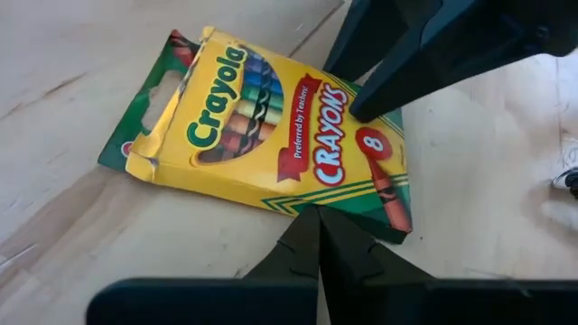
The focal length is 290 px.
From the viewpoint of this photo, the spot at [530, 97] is 21 centimeters away.
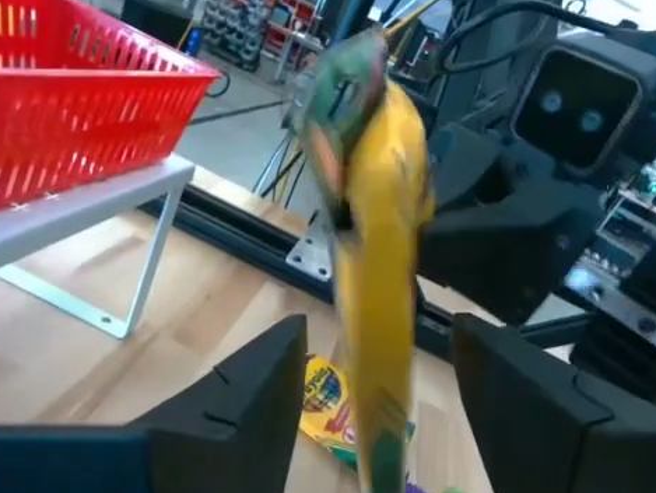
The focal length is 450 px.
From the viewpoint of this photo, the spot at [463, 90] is 42 centimeters away.
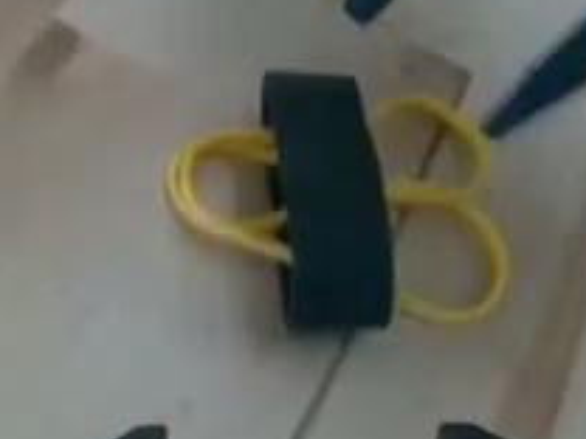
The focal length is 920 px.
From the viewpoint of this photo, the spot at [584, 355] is 19 centimeters away.
